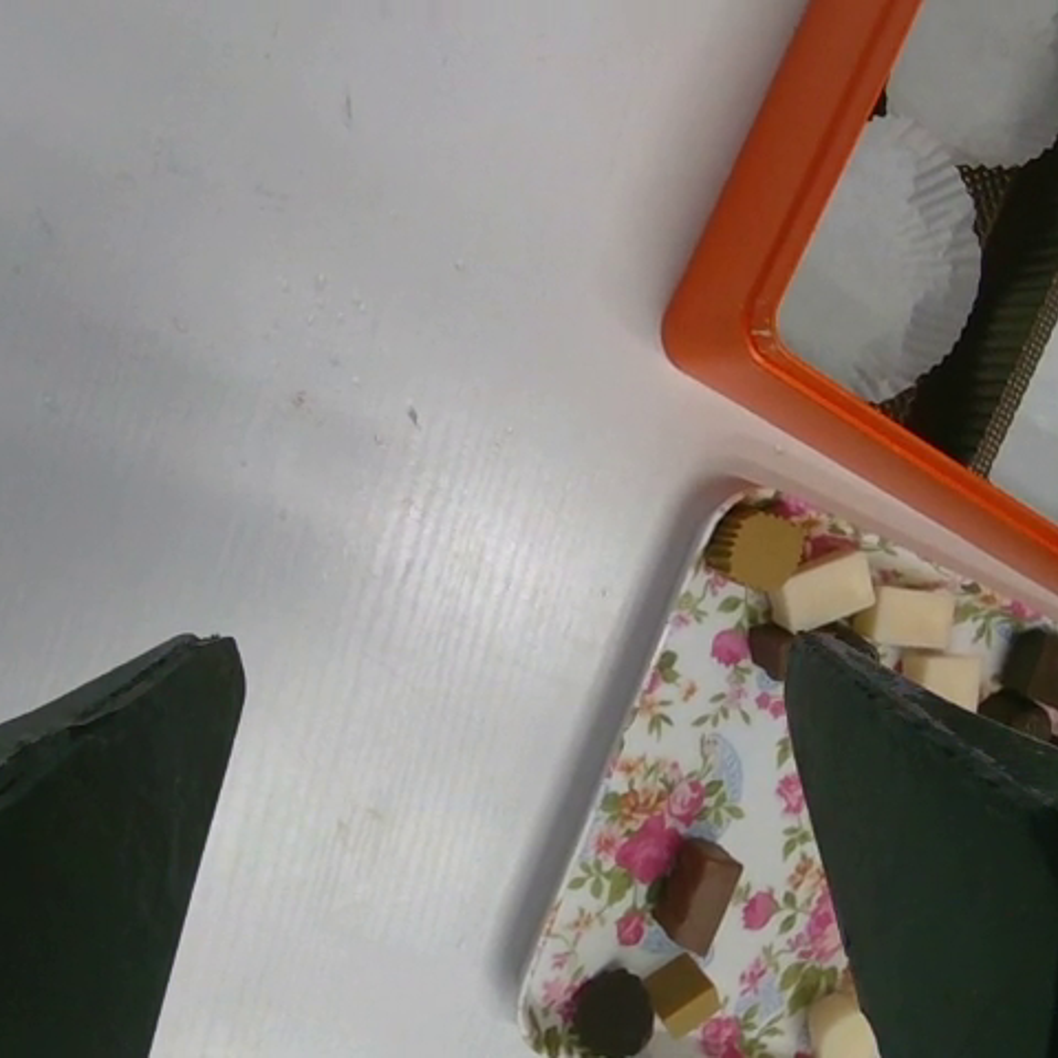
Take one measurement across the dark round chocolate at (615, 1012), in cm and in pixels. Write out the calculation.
Real span ≈ 2.7 cm
Edges: (576, 1012), (653, 1012)
Span in the image = 653 − 576 = 77 px
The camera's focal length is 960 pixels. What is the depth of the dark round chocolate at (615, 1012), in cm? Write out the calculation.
Depth = focal length × real span / span in the image = 960 × 2.7 / 77 = 33.7 cm
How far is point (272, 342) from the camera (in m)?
0.283
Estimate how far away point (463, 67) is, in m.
0.291
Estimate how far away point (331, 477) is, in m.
0.295
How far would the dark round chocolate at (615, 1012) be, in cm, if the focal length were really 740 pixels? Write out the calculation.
Depth = focal length × real span / span in the image = 740 × 2.7 / 77 = 25.9 cm
